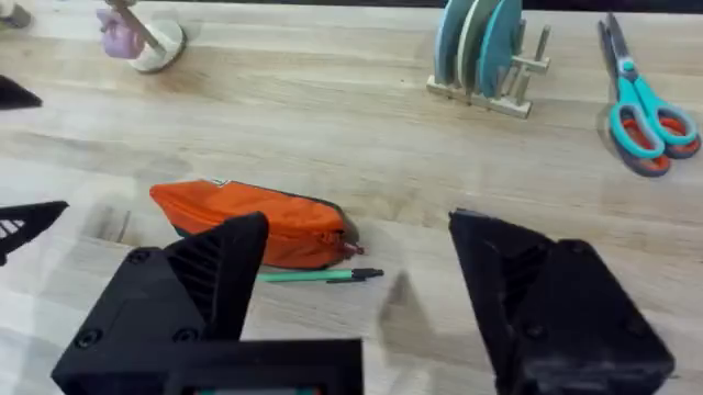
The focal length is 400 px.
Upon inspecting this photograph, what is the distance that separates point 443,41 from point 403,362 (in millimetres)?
341

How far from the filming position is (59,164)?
23.88 inches

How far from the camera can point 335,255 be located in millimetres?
433

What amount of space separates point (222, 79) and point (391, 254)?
366 mm

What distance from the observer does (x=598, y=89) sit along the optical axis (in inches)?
18.68

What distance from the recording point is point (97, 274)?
0.528m

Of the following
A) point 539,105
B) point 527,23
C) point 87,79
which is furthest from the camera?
point 87,79

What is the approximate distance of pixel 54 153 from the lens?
0.616 meters

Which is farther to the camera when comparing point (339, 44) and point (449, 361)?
point (339, 44)

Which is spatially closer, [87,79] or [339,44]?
[339,44]

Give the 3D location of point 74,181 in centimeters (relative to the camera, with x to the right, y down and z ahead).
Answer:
(-41.5, -1.5, 59.0)

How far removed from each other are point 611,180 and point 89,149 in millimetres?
702

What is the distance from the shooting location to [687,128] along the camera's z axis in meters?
0.416

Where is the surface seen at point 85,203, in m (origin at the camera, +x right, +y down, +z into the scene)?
(-0.387, 0.017, 0.572)

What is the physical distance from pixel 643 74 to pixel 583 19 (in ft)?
0.338

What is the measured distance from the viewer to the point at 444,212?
0.462 metres

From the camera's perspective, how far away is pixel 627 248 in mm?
411

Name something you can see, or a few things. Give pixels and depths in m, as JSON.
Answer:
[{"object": "pouch", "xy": [293, 224], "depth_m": 0.406}]
